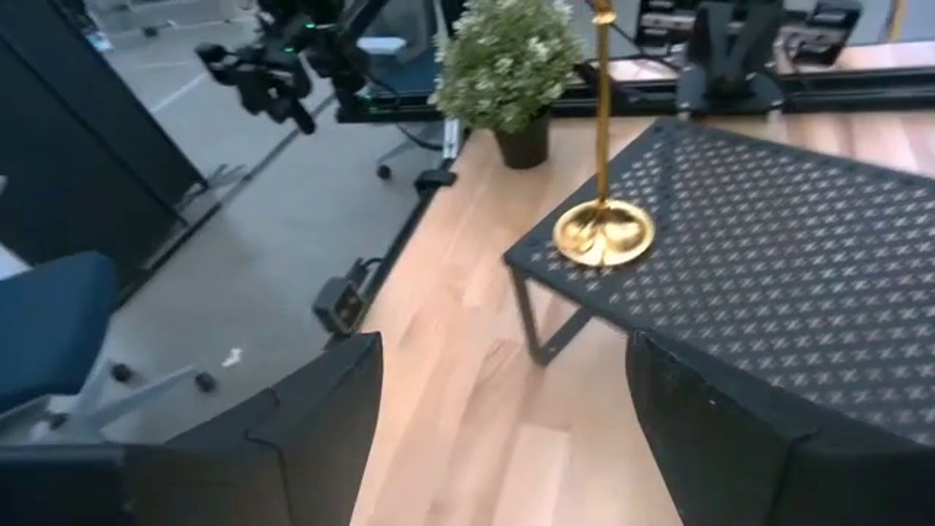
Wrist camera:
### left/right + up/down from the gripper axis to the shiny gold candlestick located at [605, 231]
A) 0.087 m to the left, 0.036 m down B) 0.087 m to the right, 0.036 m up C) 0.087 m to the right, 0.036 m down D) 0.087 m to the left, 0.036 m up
C

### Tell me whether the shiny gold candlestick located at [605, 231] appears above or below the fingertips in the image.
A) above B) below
A

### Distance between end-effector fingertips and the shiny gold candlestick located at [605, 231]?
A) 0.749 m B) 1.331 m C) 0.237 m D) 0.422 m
C

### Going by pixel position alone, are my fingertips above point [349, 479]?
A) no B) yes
B

